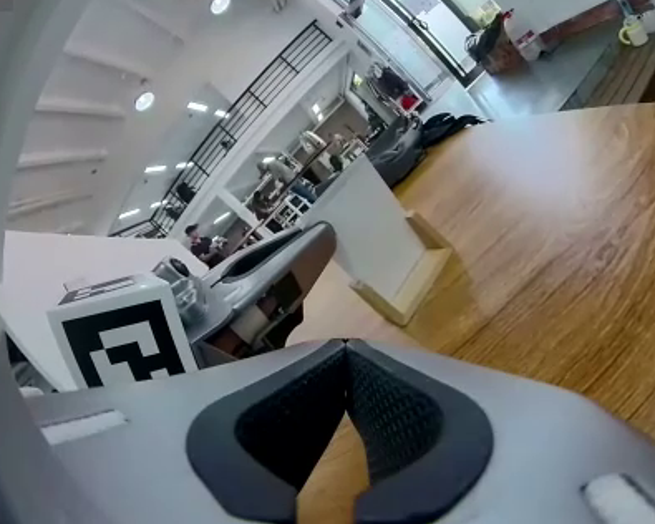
Operator: Can you tell me whether the card at (377, 226) or pixel (226, 176) is closer to the camera?
Robot: card at (377, 226)
Operator: Can you tell me whether pixel (367, 176) or pixel (179, 125) is closer to the camera?
Robot: pixel (367, 176)
Operator: Can you tell me whether pixel (189, 196) or pixel (392, 329) is closer to the camera?
Robot: pixel (392, 329)
Operator: Can you tell me whether pixel (232, 319) or pixel (320, 365) is closer to the camera?
Robot: pixel (320, 365)
Operator: how far is it pixel (226, 176) to the card at (377, 226)
Use centimetres.
Robot: 669.3
Operator: What's the length of the vector from pixel (392, 329) to pixel (367, 176)? Use centimetres.
Robot: 15.1
